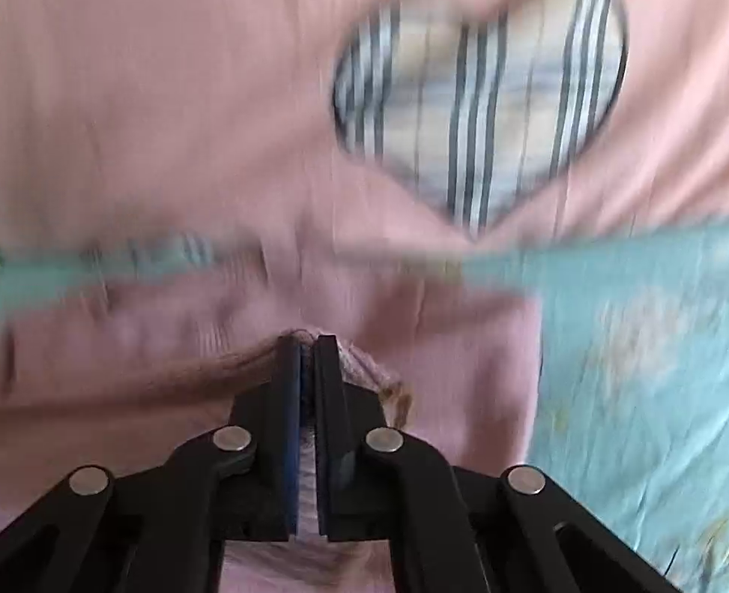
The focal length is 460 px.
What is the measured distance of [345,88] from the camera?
23.8cm

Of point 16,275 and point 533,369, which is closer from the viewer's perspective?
point 533,369

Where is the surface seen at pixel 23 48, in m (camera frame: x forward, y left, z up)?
(0.210, 0.227, 0.161)

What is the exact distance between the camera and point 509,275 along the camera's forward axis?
11.49 inches

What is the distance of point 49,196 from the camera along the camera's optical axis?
316mm

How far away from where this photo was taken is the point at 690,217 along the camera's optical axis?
0.869 feet

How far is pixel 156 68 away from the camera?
22.7cm

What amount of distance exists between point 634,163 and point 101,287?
41.9 centimetres

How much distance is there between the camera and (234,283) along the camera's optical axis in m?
0.318

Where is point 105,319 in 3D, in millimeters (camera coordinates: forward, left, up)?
(316, 199, -24)

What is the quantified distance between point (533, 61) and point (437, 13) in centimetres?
5.9

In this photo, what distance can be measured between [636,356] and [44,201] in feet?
1.517

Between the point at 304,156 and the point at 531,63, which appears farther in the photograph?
the point at 304,156

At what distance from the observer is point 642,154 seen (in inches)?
9.60

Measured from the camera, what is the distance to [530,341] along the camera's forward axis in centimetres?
24.5

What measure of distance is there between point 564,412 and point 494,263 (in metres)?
0.113

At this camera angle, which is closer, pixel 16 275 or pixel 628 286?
pixel 628 286

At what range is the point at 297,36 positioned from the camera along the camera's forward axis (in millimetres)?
214

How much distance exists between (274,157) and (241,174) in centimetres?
2.8

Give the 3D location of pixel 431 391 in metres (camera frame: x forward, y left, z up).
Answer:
(0.240, -0.036, -0.051)

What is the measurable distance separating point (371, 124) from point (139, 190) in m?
0.181
